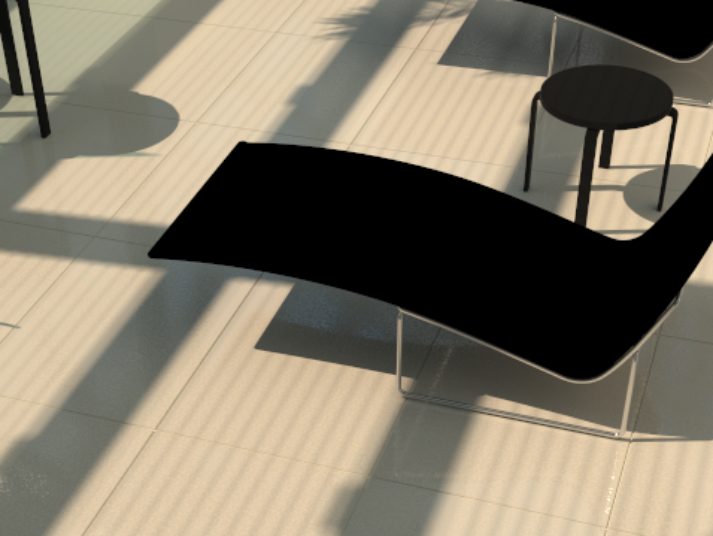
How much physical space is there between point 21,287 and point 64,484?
1294 mm

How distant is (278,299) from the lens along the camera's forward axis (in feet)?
17.6

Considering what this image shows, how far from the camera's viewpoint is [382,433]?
15.3 ft

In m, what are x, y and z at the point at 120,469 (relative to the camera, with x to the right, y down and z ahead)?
(-0.83, 0.71, 4.50)

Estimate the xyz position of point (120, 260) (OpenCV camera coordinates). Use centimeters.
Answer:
(-102, -3, 564)

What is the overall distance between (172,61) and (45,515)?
3.58 m

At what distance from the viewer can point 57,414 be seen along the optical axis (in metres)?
4.76

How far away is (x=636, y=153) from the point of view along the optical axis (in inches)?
251

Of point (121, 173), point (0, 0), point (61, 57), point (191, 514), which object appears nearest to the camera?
point (191, 514)

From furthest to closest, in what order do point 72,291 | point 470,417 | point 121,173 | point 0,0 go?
point 0,0, point 121,173, point 72,291, point 470,417

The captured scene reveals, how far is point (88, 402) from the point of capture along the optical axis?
15.8 feet

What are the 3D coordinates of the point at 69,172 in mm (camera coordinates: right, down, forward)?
(-1377, -450, 6292)

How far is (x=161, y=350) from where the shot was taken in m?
5.09

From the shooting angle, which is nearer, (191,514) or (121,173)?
(191,514)

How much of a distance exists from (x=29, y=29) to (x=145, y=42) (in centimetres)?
128

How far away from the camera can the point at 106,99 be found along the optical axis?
6937 millimetres

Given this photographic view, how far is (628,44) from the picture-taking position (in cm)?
740

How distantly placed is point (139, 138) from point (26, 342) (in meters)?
1.72

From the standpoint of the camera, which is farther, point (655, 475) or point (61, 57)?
point (61, 57)

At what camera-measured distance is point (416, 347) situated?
5098 mm

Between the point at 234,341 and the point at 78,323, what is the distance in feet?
2.17

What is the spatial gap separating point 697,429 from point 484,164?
6.67 feet

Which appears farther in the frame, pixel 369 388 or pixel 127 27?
pixel 127 27
